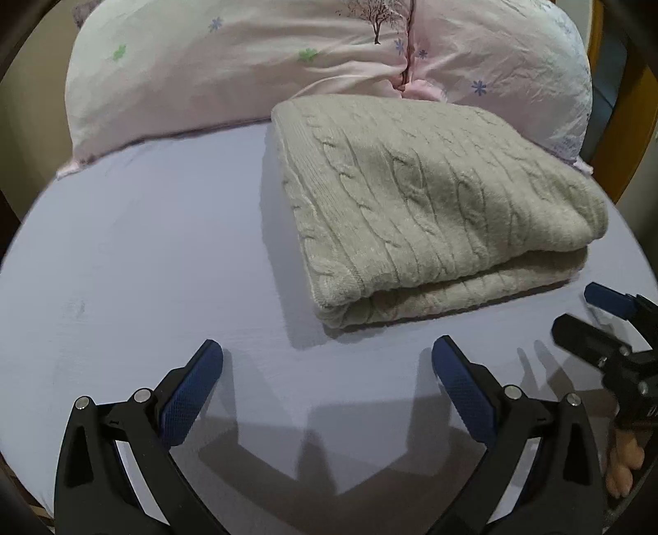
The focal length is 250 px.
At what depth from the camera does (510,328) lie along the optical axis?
0.403 ft

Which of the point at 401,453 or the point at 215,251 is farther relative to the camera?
the point at 215,251

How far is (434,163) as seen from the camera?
0.100 meters

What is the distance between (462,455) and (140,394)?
0.141m

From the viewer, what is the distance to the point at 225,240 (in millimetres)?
149

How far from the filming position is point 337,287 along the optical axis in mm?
92

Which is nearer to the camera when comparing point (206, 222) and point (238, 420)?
point (238, 420)

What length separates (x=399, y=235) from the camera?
101 mm

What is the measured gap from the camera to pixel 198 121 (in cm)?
22.9

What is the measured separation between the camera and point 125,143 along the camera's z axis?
0.721 feet

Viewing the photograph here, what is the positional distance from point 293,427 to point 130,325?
0.109 m

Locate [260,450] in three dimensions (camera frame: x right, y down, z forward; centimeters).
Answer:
(-2.9, 7.9, 8.7)

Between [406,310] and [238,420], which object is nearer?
[238,420]

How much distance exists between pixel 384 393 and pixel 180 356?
102 mm

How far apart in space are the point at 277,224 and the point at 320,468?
0.454 feet

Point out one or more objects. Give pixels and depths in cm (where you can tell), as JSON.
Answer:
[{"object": "beige cable-knit sweater", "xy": [432, 206]}, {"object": "lavender bed sheet", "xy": [144, 267], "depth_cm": 13.5}]

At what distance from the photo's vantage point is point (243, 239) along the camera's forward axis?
0.493 feet

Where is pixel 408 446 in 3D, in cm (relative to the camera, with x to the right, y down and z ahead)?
(3.6, 8.0, 8.9)
